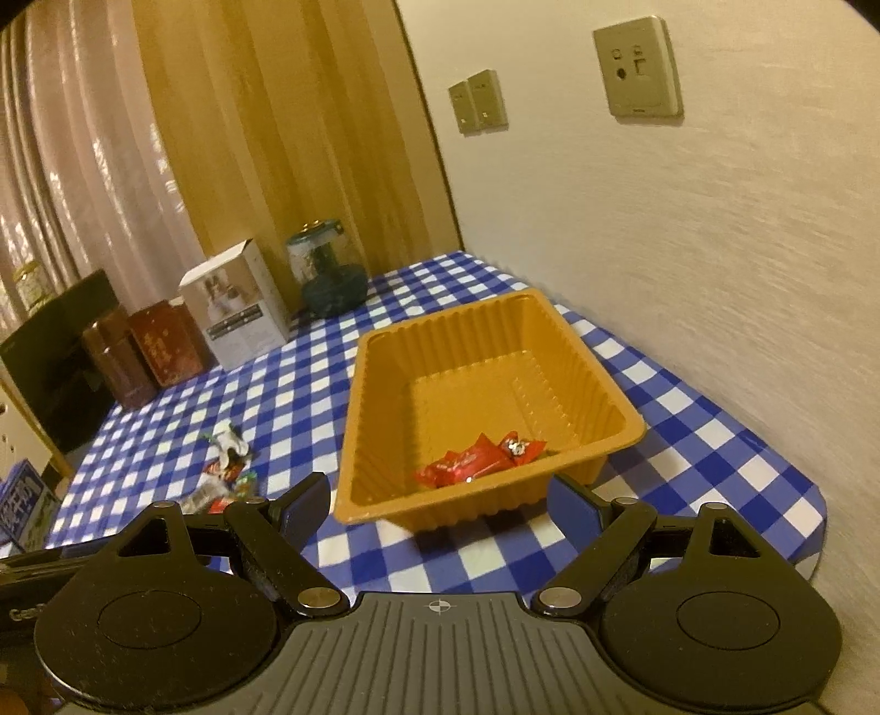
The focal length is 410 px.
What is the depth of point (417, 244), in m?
0.820
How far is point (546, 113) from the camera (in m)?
0.378
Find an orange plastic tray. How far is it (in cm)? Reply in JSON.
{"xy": [496, 366], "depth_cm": 46.1}
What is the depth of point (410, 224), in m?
0.795
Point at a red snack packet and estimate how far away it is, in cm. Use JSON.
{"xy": [521, 450], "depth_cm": 32.2}
